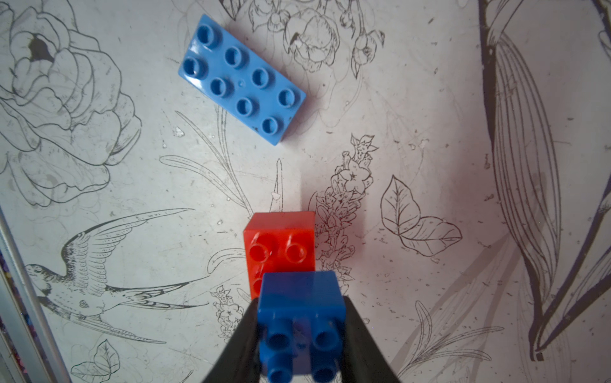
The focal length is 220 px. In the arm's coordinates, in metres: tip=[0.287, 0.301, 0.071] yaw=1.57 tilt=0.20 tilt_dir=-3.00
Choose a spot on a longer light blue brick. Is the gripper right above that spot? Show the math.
Longer light blue brick: pixel (241, 80)
Where the gripper would land: (301, 310)
Gap right in the image ≈ -0.034 m
Gap up in the image ≈ 0.095 m
Image right, in the arm's axes = (cos(yaw), sin(yaw)) = (cos(1.57), sin(1.57)) = (0.001, 1.000)
Image up, in the arm's axes = (-sin(yaw), cos(yaw)) = (-1.000, 0.001)
Move = gap right × image right + gap up × image up = -0.034 × (0.001, 1.000) + 0.095 × (-1.000, 0.001) = (-0.095, -0.034) m
Goal = tip + move = (0.287, 0.301) + (-0.095, -0.034) = (0.192, 0.267) m
Length of the move = √((-0.095)² + (-0.034)²) = 0.101 m
Lined up (within 0.02 m)? 0.101 ≥ 0.02, so no
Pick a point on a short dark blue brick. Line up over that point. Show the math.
Short dark blue brick: pixel (298, 300)
Where the gripper would land: (301, 310)
Gap right in the image ≈ -0.001 m
Gap up in the image ≈ 0.015 m
Image right, in the arm's axes = (cos(yaw), sin(yaw)) = (cos(1.57), sin(1.57)) = (0.001, 1.000)
Image up, in the arm's axes = (-sin(yaw), cos(yaw)) = (-1.000, 0.001)
Move = gap right × image right + gap up × image up = -0.001 × (0.001, 1.000) + 0.015 × (-1.000, 0.001) = (-0.015, -0.001) m
Goal = tip + move = (0.287, 0.301) + (-0.015, -0.001) = (0.272, 0.300) m
Length of the move = √((-0.015)² + (-0.001)²) = 0.015 m
Lined up already (within 0.02 m)? 0.015 < 0.02, so yes
